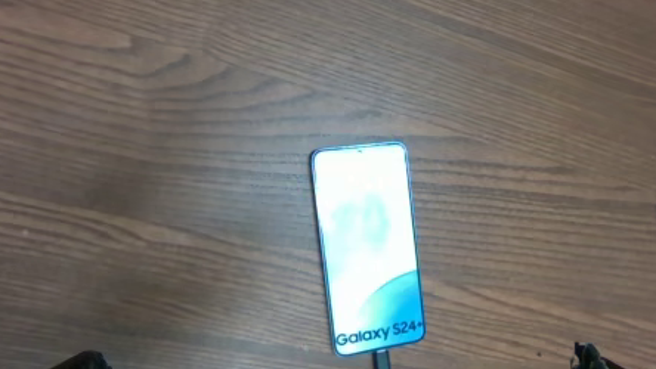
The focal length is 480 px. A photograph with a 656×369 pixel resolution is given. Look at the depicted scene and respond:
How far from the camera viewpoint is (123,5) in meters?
0.34

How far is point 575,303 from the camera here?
413mm

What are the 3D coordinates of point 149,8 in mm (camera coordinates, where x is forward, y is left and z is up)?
(342, 123, 122)

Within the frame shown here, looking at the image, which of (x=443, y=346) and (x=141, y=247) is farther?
(x=443, y=346)

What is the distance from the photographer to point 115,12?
33.7cm

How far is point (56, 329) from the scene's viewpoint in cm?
32.1

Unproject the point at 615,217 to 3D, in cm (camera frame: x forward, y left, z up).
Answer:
(42.5, -26.2, -3.0)

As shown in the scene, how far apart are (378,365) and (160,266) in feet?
0.58

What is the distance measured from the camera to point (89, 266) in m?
0.33

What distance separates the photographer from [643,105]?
0.44 meters

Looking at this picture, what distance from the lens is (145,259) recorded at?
33.5 centimetres

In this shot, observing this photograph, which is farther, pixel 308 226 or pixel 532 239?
pixel 532 239

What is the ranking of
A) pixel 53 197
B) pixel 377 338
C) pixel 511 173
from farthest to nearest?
1. pixel 511 173
2. pixel 377 338
3. pixel 53 197

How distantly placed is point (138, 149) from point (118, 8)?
0.10 m

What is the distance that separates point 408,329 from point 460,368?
64 mm

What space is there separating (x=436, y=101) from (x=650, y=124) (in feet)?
0.72

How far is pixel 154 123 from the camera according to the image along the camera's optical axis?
340 mm

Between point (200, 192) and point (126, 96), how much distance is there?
8.2cm

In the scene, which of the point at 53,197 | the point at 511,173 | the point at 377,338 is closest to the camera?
the point at 53,197

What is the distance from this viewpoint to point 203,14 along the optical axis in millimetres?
350

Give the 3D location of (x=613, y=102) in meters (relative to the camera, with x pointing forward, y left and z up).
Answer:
(0.428, -0.260, 0.074)

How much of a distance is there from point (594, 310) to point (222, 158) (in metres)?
0.35

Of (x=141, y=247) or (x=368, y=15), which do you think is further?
(x=368, y=15)
